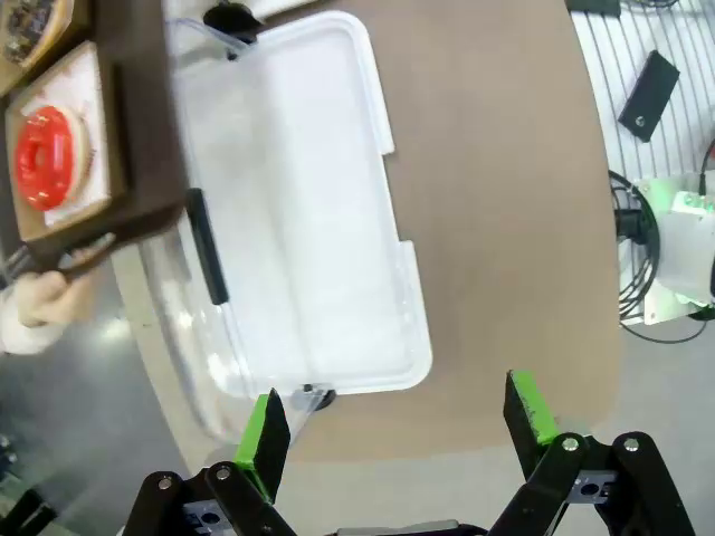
camera-to-pixel <294, 288> distance: 50.2cm
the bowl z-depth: not in this picture
more distant: pixel <458, 246> or the red donut: pixel <458, 246>
pixel <549, 124> range from camera: 40.2cm
